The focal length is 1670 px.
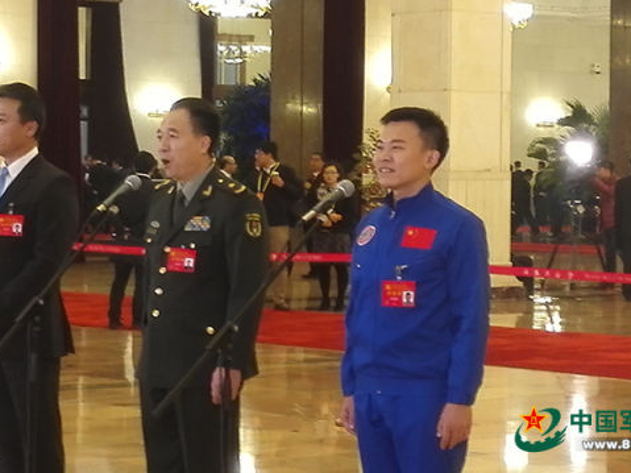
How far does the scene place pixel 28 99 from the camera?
617 centimetres

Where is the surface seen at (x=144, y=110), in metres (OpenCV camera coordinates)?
(-3.35, -2.47, 32.62)

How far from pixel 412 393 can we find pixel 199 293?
1122 millimetres

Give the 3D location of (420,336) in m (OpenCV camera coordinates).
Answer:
(0.30, 0.28, 4.69)

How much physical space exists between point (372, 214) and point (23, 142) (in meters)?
1.78

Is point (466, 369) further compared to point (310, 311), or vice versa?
point (310, 311)

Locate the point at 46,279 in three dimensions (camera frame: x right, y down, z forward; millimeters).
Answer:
(-980, 159, 6076)

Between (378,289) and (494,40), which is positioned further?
(494,40)

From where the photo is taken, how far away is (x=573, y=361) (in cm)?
1240

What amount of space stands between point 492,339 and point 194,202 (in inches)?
337

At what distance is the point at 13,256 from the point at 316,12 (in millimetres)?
18745

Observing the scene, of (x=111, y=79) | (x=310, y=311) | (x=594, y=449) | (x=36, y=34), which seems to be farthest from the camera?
(x=111, y=79)

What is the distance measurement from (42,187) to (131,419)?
135 inches

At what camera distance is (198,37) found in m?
33.5

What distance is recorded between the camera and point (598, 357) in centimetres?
1266

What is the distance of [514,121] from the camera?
37117mm

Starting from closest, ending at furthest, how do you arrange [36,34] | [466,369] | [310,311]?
[466,369]
[310,311]
[36,34]

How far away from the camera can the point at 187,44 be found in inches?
1316

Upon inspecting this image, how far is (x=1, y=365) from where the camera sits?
6.09m

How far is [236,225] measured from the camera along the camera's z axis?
554cm

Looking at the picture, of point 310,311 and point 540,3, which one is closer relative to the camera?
point 310,311

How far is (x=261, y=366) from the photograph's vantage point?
11.9m

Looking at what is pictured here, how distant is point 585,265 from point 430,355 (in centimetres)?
1986
